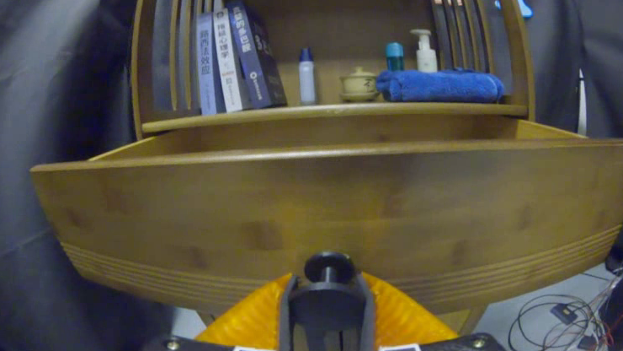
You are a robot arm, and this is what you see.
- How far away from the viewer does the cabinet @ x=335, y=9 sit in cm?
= 56.8
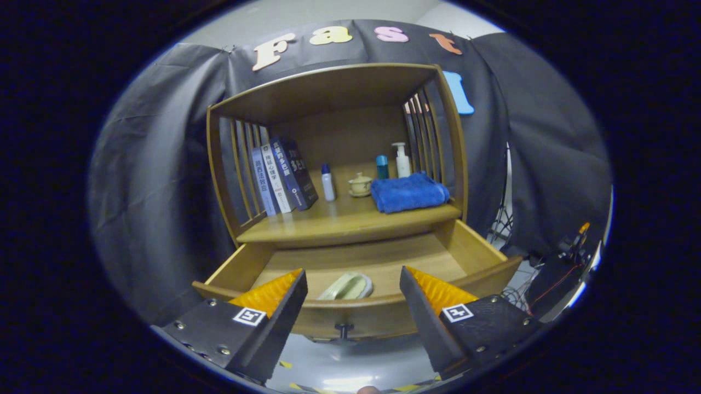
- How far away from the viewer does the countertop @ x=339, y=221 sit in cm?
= 40.2
